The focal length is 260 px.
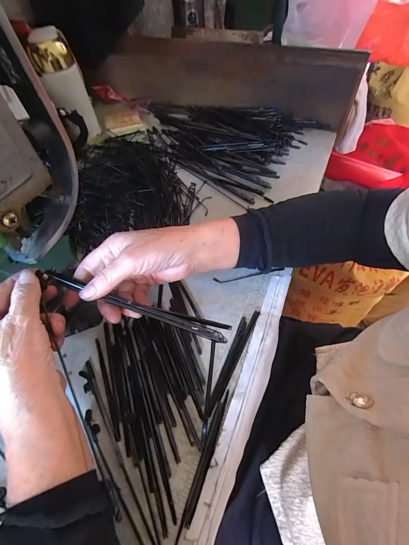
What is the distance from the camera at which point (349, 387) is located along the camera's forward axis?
8.42 inches

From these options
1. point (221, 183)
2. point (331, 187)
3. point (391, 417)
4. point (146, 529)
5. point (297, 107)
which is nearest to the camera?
point (391, 417)

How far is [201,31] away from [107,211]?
433 millimetres

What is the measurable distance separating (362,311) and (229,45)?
0.694m

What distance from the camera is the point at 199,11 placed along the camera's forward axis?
54.3 centimetres

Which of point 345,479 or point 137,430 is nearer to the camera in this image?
point 345,479

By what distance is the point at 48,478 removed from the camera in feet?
0.500

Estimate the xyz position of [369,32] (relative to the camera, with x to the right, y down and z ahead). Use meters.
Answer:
(0.382, -0.554, 0.607)

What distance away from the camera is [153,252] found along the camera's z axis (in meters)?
0.238

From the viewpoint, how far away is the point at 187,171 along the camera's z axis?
17.58 inches

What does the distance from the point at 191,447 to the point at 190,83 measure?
652mm

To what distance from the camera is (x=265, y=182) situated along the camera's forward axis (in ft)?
1.359

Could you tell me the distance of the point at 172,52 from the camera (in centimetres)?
52.8

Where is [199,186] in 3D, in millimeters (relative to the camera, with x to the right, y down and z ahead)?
(-8, -138, 422)

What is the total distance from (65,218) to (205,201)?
0.207m

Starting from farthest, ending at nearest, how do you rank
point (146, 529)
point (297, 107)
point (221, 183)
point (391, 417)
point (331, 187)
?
point (331, 187) > point (297, 107) > point (221, 183) > point (146, 529) > point (391, 417)

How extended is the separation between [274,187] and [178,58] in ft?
1.188

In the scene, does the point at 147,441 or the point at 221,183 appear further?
the point at 221,183

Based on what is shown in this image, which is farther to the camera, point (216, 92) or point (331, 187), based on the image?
point (331, 187)

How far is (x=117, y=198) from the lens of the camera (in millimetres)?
386

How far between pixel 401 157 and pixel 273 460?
779 millimetres

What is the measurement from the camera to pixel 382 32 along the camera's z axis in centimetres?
61.5

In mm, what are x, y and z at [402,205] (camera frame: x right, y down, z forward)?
(183, -62, 243)
